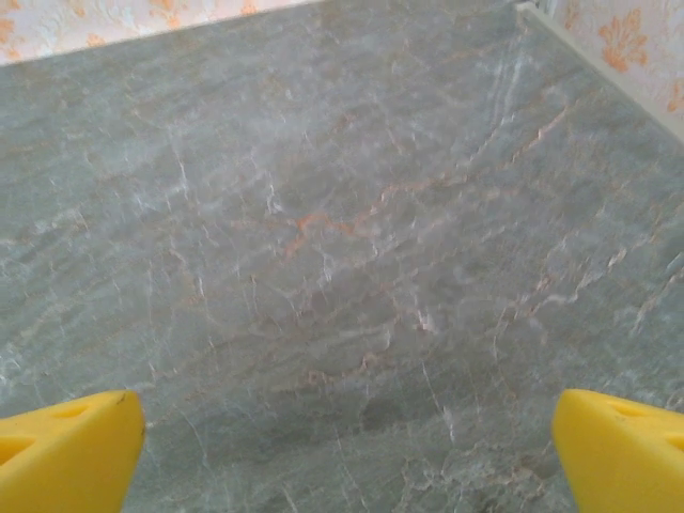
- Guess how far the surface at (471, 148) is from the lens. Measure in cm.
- ~24.2 centimetres
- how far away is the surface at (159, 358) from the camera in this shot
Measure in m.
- ~0.179 metres
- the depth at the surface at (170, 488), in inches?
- ~5.8 inches
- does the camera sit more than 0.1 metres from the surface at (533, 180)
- yes
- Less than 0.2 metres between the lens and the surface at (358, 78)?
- no
